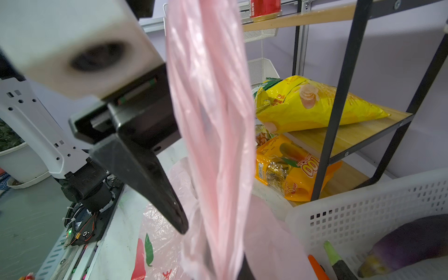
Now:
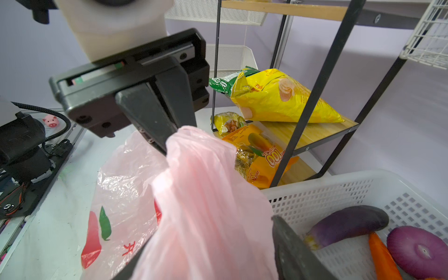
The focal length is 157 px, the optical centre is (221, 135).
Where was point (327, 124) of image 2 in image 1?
[369, 122]
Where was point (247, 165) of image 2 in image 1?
[282, 178]
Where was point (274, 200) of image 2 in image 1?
[317, 215]
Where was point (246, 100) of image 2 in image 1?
[267, 116]
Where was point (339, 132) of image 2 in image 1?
[386, 128]
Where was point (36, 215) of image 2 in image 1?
[104, 240]
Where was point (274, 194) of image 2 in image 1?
[316, 208]
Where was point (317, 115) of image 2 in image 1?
[352, 115]
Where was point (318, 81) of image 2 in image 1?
[340, 83]
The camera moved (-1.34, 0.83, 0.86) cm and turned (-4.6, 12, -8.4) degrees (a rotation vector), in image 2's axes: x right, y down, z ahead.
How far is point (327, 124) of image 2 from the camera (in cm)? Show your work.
Match in image 1: (369, 122)
Lens distortion: small
With the camera's turn undone = (369, 122) rotated by (4.6, -12, 8.4) degrees = (318, 129)
Parallax in x = 318 − 327 = -9 px, too small to triangulate
Estimated depth ≈ 30.8 cm
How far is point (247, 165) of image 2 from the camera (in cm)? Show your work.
Match in image 1: (282, 178)
Lens distortion: small
With the camera's turn undone = (282, 178) rotated by (4.6, -12, 8.4) degrees = (240, 168)
Parallax in x = 240 − 247 = -7 px, too small to triangulate
Estimated depth ≈ 36.9 cm
